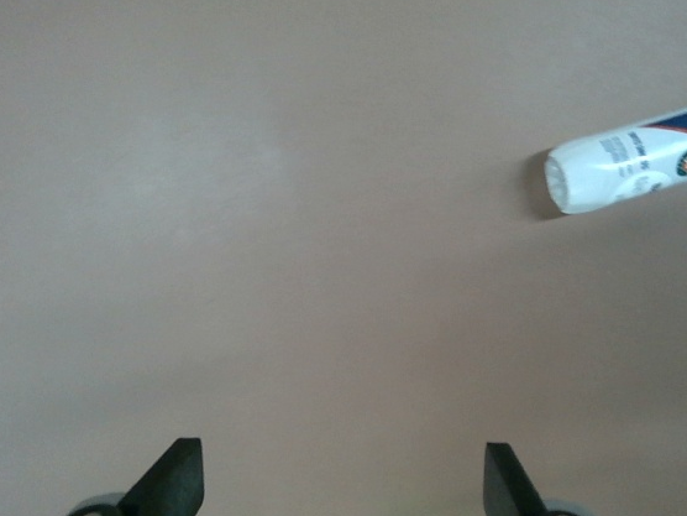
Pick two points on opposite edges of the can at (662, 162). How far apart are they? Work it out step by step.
Actual size ≈ 6.5 cm
Edges: (651, 121), (669, 185)
Size in the image = √((669 - 651)² + (185 - 121)²) = 66 px
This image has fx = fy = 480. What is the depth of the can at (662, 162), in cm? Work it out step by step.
Depth = focal length · actual size / size in the image = 480 · 6.5 / 66 = 47.3 cm
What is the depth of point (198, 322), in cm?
58.1
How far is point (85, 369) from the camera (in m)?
0.60
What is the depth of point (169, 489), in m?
0.13
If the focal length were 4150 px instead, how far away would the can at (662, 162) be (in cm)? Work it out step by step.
Depth = focal length · actual size / size in the image = 4150 · 6.5 / 66 = 408.7 cm
